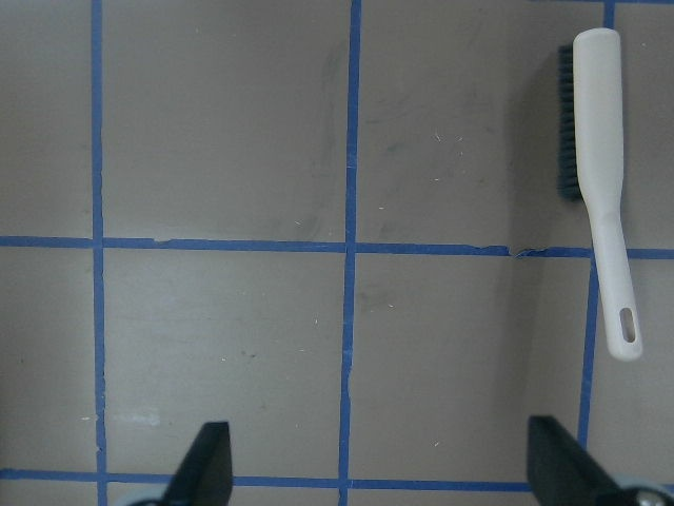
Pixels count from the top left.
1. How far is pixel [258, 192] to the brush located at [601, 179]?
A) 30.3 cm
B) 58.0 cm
A
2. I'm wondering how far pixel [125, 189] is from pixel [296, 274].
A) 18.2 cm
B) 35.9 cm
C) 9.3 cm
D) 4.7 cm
A
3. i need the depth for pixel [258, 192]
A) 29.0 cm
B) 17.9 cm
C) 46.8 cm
C
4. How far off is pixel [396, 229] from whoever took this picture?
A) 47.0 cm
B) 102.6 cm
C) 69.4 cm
A
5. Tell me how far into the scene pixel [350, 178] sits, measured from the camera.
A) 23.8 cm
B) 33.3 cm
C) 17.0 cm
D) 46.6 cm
D
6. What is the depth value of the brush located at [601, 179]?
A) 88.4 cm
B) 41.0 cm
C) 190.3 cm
B
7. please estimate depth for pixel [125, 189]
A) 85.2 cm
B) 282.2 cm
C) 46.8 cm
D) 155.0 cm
C
